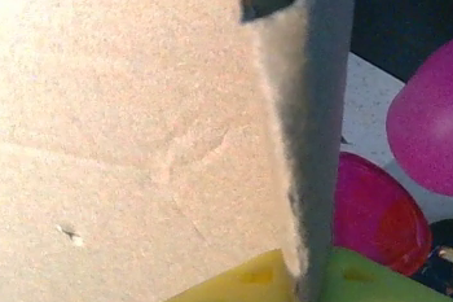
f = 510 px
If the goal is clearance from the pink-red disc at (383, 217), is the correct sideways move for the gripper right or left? Left.
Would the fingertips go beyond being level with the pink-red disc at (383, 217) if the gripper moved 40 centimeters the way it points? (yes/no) Yes.
